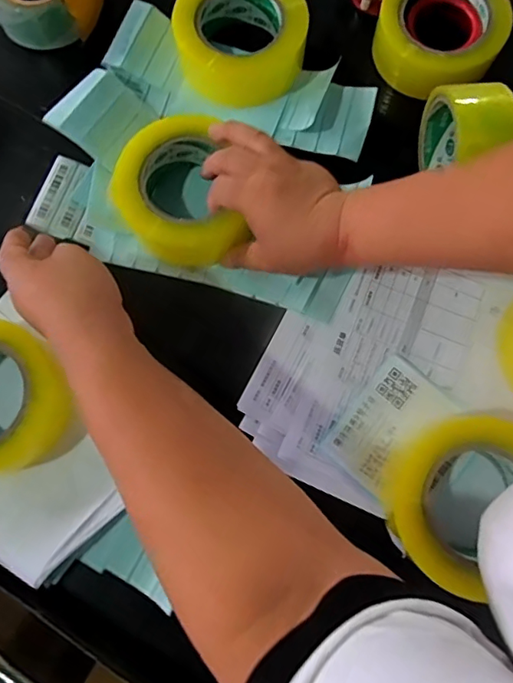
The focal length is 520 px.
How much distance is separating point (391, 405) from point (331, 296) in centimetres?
10.9

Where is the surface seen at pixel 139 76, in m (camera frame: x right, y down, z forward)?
(-0.120, -0.273, 0.513)

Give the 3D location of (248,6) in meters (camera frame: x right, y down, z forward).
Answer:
(-0.009, -0.352, 0.518)

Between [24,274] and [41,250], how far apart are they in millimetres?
83

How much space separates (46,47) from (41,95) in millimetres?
52

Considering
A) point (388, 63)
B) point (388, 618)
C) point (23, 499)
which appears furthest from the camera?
point (388, 63)

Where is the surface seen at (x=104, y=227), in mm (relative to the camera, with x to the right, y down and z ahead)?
(-146, -111, 491)

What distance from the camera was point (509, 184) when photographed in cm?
31.6

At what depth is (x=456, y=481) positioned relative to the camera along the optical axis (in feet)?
1.456

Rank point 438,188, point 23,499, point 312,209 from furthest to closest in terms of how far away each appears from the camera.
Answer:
point 23,499 > point 312,209 > point 438,188

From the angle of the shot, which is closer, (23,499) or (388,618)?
(388,618)

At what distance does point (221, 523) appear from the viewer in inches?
11.48

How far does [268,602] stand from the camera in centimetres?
27.6

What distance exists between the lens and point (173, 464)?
30.4cm

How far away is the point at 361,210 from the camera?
0.377 meters

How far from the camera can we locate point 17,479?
45.9cm

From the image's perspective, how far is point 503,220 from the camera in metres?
0.329

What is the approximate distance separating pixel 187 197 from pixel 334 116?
0.170 meters

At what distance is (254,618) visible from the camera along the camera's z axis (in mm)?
271

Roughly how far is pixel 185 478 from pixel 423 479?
8.07 inches

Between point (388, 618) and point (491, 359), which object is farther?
point (491, 359)

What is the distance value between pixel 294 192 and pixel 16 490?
1.132 feet

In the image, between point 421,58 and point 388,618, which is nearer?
point 388,618
